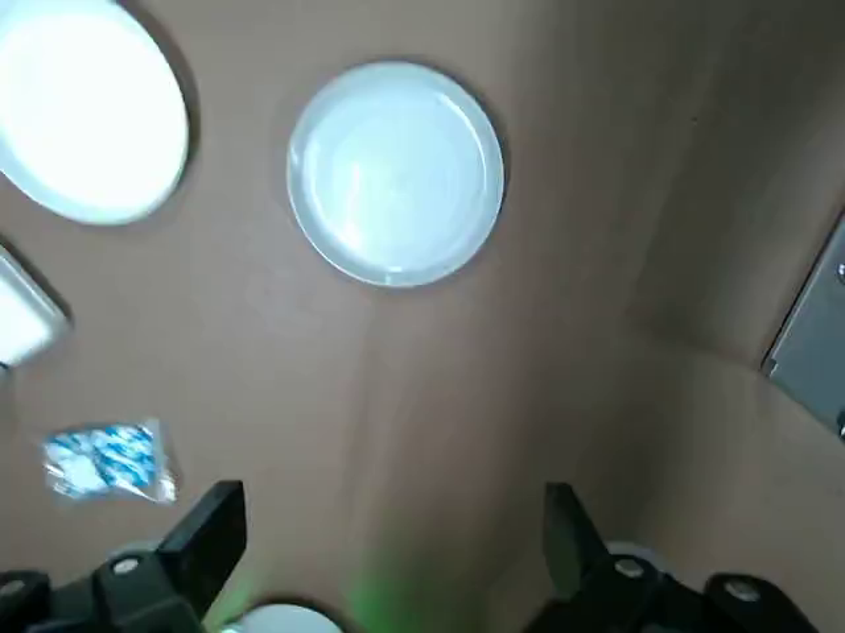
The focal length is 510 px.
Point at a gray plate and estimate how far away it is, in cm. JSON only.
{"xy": [396, 172], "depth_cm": 45.0}
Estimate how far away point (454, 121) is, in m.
0.43
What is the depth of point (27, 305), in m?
0.48
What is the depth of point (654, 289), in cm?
48.7
